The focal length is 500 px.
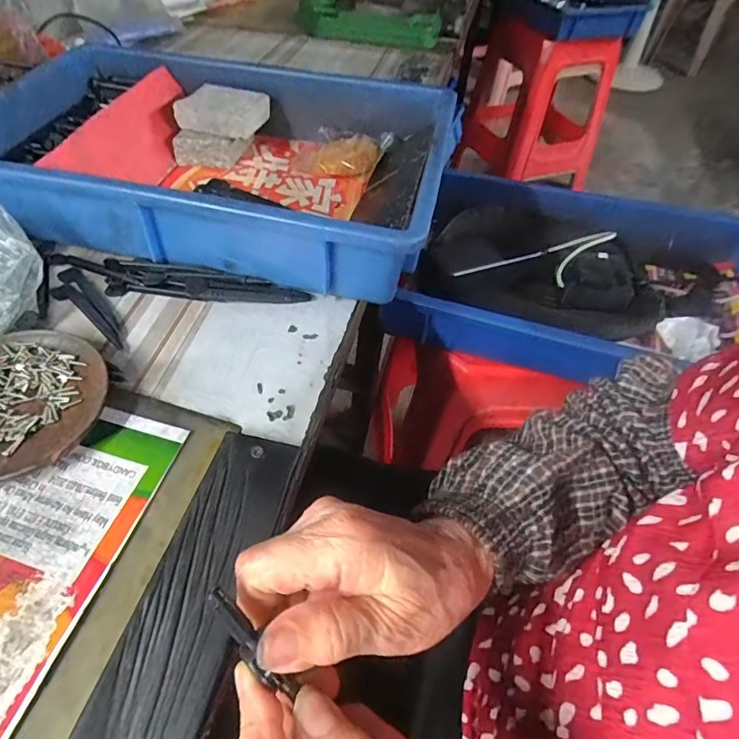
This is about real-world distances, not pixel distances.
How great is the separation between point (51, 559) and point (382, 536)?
0.183 metres

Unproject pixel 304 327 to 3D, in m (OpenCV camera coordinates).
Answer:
(-0.053, -0.033, 0.388)

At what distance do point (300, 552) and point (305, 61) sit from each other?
100.1 cm

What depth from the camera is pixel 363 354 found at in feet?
3.030

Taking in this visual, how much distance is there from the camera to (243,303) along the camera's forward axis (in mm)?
397

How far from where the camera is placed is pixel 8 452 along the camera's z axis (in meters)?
0.281

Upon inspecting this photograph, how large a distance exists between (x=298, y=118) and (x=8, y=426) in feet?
1.516

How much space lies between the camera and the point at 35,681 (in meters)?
0.216

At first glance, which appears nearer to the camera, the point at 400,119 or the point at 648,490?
the point at 648,490

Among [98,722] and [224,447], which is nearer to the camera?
[98,722]

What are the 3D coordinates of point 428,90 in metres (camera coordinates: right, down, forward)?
(0.062, -0.301, 0.541)

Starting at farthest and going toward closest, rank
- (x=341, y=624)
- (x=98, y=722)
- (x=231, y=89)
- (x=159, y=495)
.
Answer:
(x=231, y=89) → (x=159, y=495) → (x=98, y=722) → (x=341, y=624)

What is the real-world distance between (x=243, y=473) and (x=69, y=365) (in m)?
0.152

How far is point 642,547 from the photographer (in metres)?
0.244

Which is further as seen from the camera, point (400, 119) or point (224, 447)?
point (400, 119)

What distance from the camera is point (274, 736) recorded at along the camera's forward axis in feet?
0.542

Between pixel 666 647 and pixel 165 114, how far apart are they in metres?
0.612

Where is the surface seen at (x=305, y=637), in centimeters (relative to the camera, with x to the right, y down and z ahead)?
(-2.4, 9.6, 17.7)

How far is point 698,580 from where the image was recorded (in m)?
0.210

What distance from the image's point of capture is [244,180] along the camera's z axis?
534 mm

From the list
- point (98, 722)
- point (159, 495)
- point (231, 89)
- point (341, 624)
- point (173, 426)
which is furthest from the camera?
point (231, 89)

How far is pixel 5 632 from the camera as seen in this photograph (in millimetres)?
227

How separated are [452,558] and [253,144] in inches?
21.42
